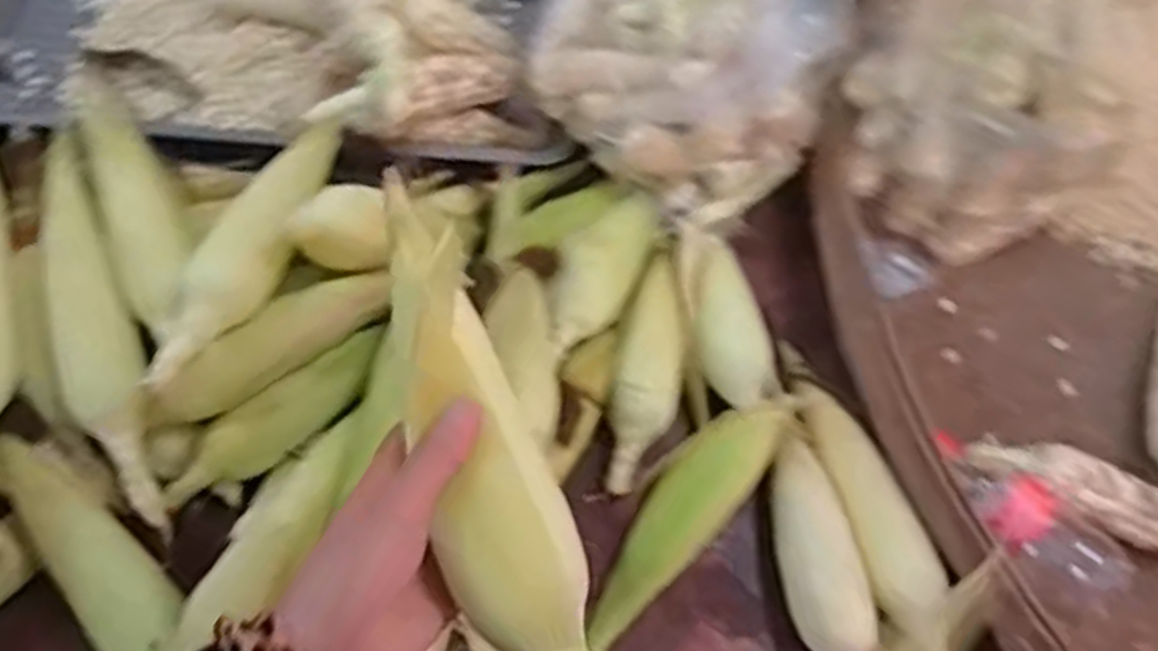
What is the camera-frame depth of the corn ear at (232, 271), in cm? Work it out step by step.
Opposite edges: (333, 123), (156, 389)
Real span parallel to the image plane ≈ 23.3 cm
Span in pixels = √((333 − 156)² + (389 − 123)²) = 320 px
Focal length ≈ 990 px
Depth = focal length × real span / span in pixels = 990 × 23.3 / 320 = 72.1 cm
